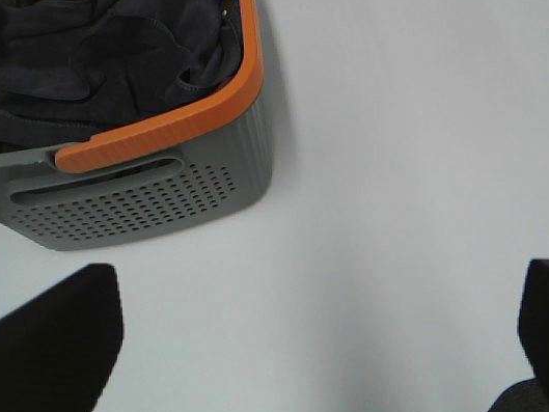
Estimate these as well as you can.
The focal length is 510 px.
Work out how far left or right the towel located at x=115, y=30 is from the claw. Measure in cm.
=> 18.6 cm left, more or less.
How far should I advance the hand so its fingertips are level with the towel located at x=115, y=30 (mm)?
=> Close to 395 mm.
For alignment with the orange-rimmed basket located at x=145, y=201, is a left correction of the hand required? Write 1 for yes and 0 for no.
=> 1
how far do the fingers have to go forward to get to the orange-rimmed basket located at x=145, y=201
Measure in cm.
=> 27.7 cm more.
